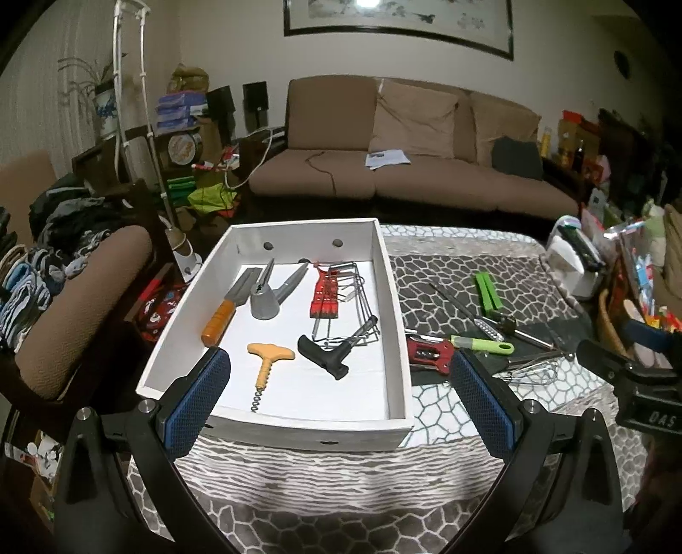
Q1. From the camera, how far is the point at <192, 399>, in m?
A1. 0.072

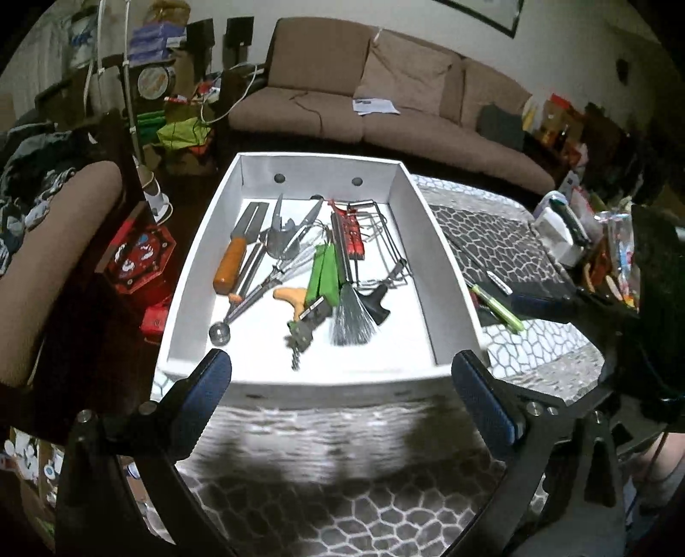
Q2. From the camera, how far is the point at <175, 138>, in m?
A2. 1.009

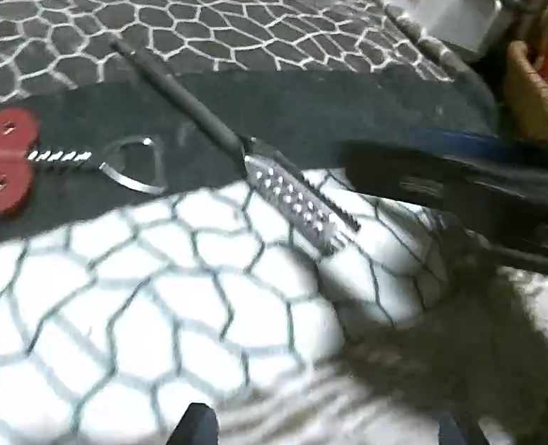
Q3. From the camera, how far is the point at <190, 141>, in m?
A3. 0.227

